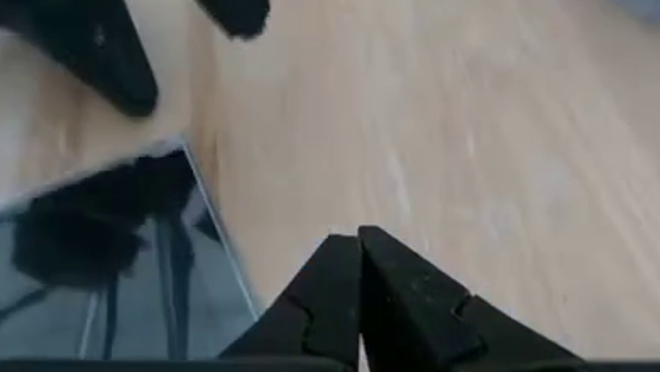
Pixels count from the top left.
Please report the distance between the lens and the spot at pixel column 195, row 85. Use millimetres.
206 millimetres.
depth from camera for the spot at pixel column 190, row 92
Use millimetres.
204 millimetres.
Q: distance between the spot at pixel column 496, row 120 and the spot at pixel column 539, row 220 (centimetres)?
4.0 centimetres.
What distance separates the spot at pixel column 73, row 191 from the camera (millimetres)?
182 millimetres.
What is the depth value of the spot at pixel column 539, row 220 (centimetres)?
17.6 centimetres.
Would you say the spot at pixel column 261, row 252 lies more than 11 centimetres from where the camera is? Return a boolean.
True
